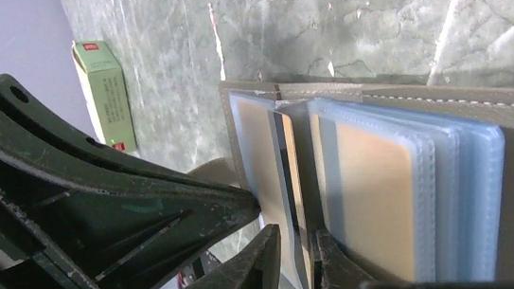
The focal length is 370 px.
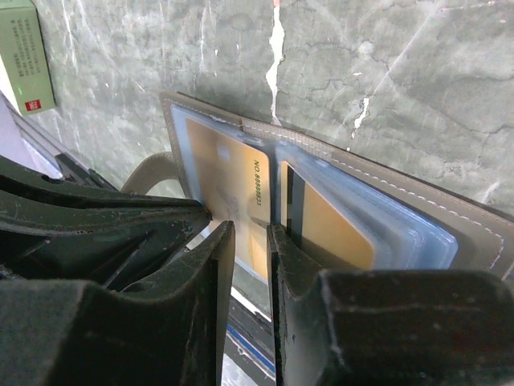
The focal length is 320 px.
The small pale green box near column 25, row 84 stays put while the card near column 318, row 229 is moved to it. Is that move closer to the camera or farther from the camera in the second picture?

farther

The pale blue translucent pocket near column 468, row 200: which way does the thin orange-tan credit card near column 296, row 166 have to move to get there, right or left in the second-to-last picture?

right

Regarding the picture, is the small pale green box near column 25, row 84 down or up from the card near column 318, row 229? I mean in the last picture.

up

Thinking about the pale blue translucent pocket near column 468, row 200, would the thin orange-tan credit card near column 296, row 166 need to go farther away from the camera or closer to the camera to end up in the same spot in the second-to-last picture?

closer

